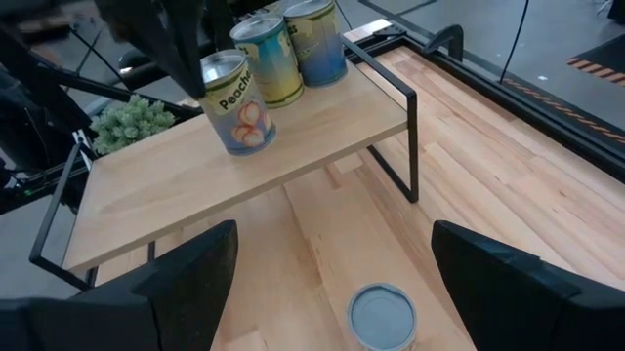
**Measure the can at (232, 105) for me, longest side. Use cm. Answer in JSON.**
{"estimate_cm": 11.3}

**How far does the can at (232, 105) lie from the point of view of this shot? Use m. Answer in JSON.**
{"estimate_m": 0.321}

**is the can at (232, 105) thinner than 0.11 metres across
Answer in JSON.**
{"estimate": true}

